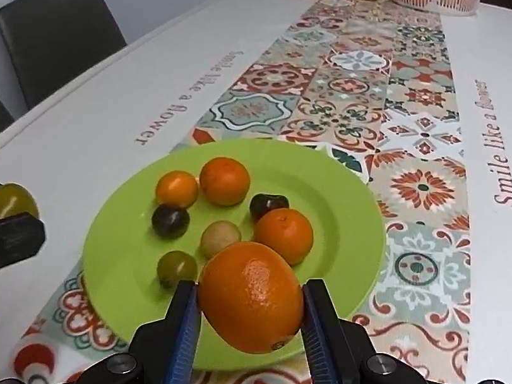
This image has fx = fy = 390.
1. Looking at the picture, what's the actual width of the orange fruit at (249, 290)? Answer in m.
roughly 0.028 m
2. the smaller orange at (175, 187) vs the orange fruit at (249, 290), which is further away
the smaller orange
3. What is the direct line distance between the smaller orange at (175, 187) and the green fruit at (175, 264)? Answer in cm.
roughly 7.4 cm
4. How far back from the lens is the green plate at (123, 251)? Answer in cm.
roughly 27.7 cm
